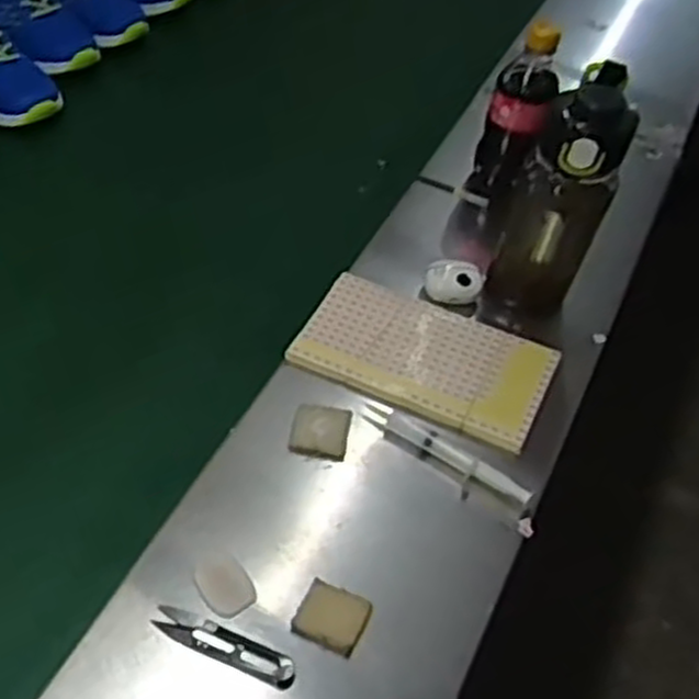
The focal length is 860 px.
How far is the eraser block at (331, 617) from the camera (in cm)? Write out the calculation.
Endpoints: (300, 602), (363, 632)
Physical size ≈ 4.9 cm
Size in pixels = √((363 − 300)² + (632 − 602)²) = 70 px
Depth = focal length × physical size ÷ size in pixels = 860 × 4.9 ÷ 70 = 60.2 cm
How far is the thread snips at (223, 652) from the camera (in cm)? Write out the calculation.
Endpoints: (158, 610), (295, 673)
Physical size ≈ 10.2 cm
Size in pixels = √((295 − 158)² + (673 − 610)²) = 151 px
Depth = focal length × physical size ÷ size in pixels = 860 × 10.2 ÷ 151 = 58.1 cm
